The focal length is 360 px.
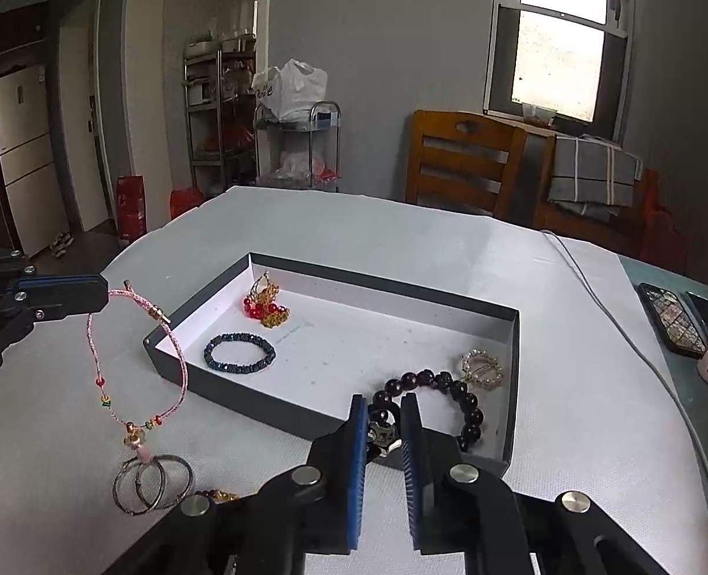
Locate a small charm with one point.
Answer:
[382,433]

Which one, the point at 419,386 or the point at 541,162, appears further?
the point at 541,162

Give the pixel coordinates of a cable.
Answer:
(626,337)

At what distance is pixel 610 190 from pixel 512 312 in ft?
3.110

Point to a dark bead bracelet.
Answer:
(443, 387)

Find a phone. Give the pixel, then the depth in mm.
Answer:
(673, 317), 347 mm

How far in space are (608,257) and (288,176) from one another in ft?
3.455

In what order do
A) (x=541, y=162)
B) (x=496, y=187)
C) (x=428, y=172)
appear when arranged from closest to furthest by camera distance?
(x=541, y=162) < (x=496, y=187) < (x=428, y=172)

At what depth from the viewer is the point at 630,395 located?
25.8 centimetres

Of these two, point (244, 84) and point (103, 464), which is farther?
point (244, 84)

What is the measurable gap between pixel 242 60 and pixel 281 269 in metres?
2.545

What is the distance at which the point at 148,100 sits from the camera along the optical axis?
6.108 ft

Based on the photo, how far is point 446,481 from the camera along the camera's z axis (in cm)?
7.1

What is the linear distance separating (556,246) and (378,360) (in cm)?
40.0

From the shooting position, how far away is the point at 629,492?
0.580ft

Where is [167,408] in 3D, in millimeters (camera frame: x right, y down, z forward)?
(-155, 96, 255)

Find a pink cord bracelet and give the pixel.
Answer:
[138,375]

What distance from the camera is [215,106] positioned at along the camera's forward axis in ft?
6.922

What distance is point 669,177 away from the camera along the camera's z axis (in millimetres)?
845

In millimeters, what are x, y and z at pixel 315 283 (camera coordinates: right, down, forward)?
(-41, -4, 376)

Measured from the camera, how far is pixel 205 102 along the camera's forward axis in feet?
7.056

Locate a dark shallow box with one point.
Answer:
(245, 390)

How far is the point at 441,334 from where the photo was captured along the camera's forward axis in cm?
33.3
